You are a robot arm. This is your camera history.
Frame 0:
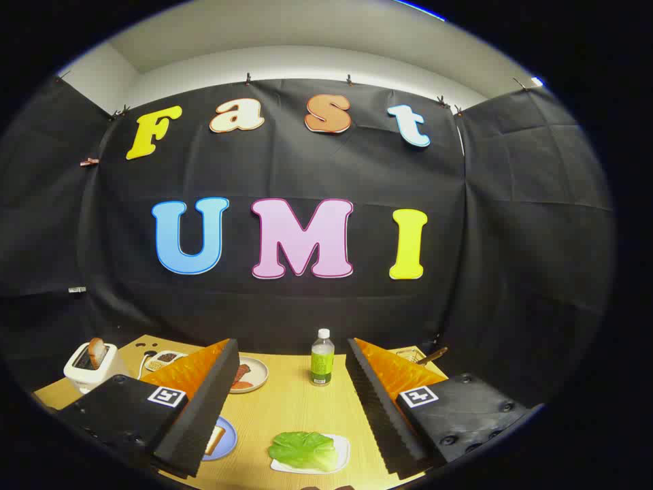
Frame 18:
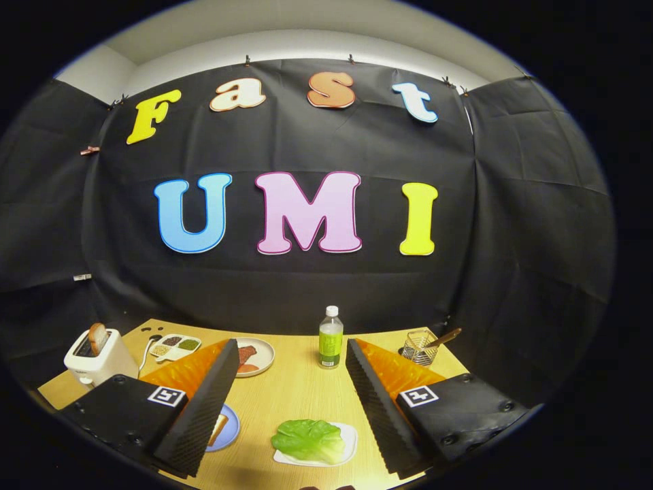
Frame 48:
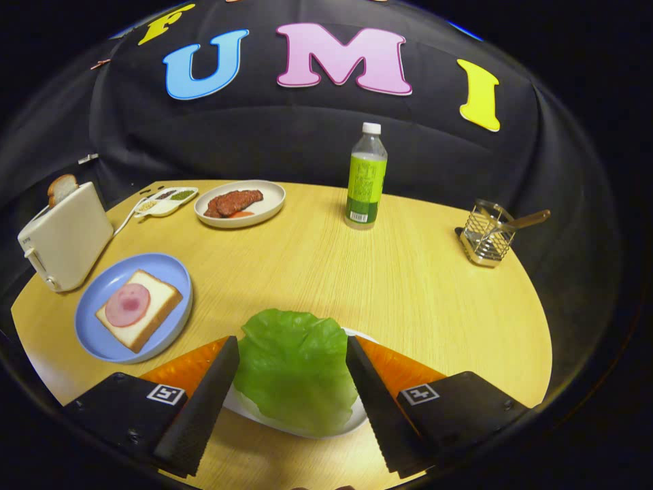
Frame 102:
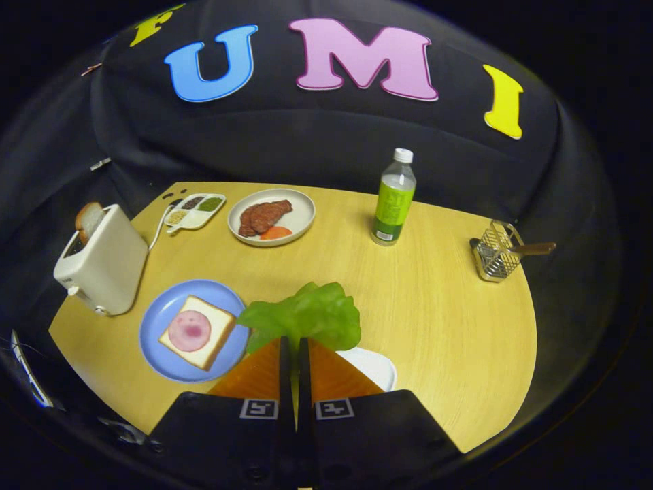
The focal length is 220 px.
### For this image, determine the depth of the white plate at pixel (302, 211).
52.8 cm

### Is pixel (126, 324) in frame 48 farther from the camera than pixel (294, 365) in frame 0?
No

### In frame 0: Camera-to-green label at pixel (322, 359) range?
50.6 cm

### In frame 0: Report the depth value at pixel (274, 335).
76.2 cm

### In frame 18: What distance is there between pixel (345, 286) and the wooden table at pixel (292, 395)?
46.9 cm

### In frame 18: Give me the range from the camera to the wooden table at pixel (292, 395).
40.8 cm

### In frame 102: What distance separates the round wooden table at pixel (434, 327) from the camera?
31.4 cm

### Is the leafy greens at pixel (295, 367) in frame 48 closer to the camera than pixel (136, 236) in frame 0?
Yes

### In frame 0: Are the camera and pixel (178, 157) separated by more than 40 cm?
Yes

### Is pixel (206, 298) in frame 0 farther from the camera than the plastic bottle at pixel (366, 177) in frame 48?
Yes

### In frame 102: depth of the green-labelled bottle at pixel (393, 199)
36.8 cm

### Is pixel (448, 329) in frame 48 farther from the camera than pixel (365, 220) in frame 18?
No

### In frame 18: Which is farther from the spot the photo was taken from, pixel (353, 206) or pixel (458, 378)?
Pixel (353, 206)

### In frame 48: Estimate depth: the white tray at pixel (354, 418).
13.8 cm

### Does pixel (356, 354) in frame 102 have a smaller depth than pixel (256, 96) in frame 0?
Yes

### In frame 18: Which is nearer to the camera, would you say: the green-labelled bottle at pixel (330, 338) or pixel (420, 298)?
The green-labelled bottle at pixel (330, 338)

